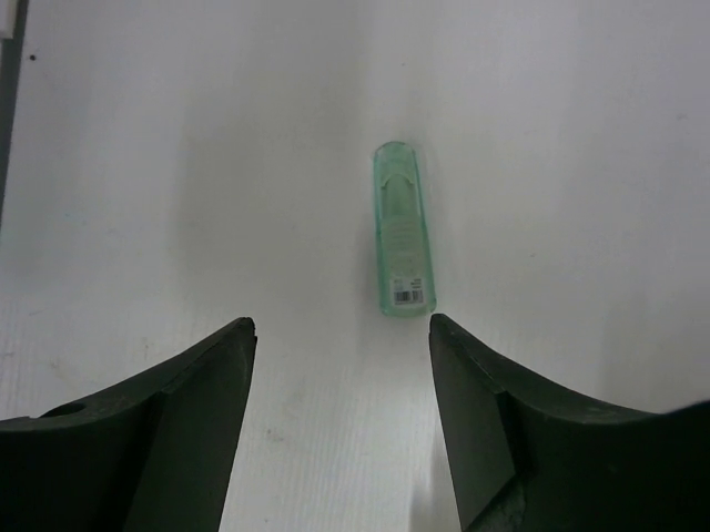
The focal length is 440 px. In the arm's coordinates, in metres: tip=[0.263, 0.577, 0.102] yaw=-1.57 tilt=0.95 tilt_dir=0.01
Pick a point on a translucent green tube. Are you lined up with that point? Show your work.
Translucent green tube: pixel (407, 296)
Spot straight below the gripper: (349, 317)
Error right in the picture ~ 0.027 m
Error up in the picture ~ 0.010 m
Picture right, in the arm's axes = (cos(yaw), sin(yaw)) = (cos(-1.57), sin(-1.57)) = (0.001, -1.000)
Picture up, in the arm's axes = (-sin(yaw), cos(yaw)) = (1.000, 0.001)
Move = error right * picture right + error up * picture up = 0.027 * (0.001, -1.000) + 0.010 * (1.000, 0.001) = (0.010, -0.027) m
Goal = tip + move = (0.263, 0.577) + (0.010, -0.027) = (0.273, 0.550) m
Length of the move = sqrt(0.010**2 + (-0.027)**2) = 0.029 m
Lined up (within 0.02 m)? 0.029 >= 0.02, so no
